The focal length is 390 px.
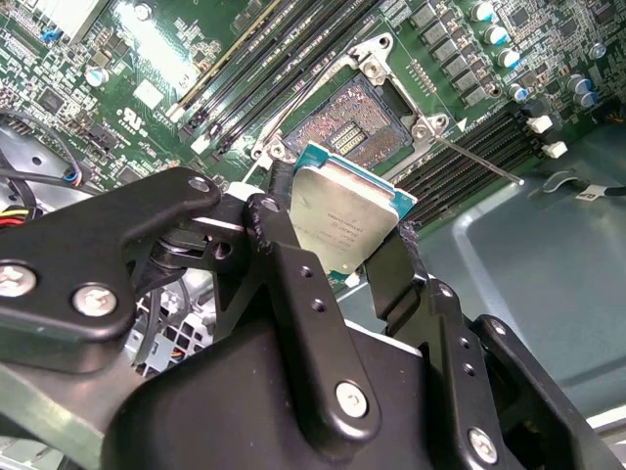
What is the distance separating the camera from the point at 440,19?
0.633ft

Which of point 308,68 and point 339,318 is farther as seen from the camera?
point 308,68

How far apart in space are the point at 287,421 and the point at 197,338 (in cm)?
28.9

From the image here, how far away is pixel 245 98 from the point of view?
0.216 m

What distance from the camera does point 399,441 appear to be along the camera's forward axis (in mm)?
68

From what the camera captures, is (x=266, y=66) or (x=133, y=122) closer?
(x=266, y=66)

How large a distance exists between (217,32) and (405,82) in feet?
0.339

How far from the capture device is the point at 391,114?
0.723ft

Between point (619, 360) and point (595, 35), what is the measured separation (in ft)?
0.529

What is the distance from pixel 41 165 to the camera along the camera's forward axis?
258 millimetres

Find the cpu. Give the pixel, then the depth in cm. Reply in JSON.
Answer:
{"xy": [347, 218], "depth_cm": 14.6}

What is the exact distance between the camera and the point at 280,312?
78 mm

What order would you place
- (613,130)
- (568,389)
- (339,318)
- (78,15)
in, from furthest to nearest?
1. (613,130)
2. (78,15)
3. (568,389)
4. (339,318)

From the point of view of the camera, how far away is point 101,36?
20.1 cm

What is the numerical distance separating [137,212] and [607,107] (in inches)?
10.06

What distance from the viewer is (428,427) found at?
2.93 inches

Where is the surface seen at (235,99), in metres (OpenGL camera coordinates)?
(-0.043, 0.075, -0.216)

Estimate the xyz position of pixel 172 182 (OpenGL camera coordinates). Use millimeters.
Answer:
(-35, 13, -98)
